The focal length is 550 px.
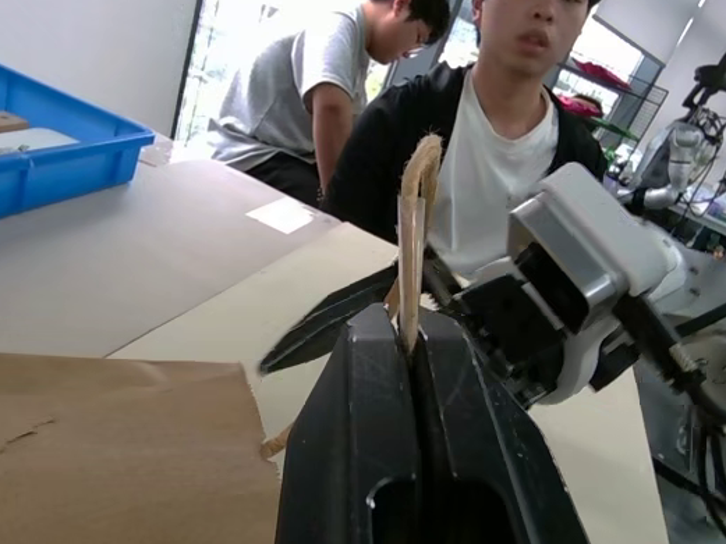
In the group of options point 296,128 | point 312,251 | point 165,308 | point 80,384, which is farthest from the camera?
point 296,128

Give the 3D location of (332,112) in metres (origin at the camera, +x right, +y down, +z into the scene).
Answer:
(-0.068, -0.351, 1.221)

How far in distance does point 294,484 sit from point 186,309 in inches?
16.31

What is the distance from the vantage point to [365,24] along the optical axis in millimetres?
1385

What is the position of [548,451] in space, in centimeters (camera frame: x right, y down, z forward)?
(2.2, 2.1, 6.4)

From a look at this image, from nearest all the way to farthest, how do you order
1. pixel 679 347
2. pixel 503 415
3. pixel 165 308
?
pixel 503 415 < pixel 679 347 < pixel 165 308

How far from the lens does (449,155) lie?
962mm

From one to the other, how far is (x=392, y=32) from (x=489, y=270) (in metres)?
1.309

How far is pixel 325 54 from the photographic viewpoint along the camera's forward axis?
4.091 ft

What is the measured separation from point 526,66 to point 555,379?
773 mm

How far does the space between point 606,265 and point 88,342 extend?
0.332 meters

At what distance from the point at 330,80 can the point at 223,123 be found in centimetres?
39.6

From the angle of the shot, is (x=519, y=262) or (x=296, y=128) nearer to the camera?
(x=519, y=262)

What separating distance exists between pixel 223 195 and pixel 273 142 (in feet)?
2.432

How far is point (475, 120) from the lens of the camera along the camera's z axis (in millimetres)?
951

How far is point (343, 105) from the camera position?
1223 mm

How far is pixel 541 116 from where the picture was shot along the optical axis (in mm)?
963

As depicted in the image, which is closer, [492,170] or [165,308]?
[165,308]

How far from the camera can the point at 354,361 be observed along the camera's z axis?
2.76 inches

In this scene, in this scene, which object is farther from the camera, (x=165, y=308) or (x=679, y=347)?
(x=165, y=308)

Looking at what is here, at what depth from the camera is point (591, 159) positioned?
973 millimetres

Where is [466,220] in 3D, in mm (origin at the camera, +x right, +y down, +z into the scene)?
(183, -91, 992)

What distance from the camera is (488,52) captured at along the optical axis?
901 millimetres
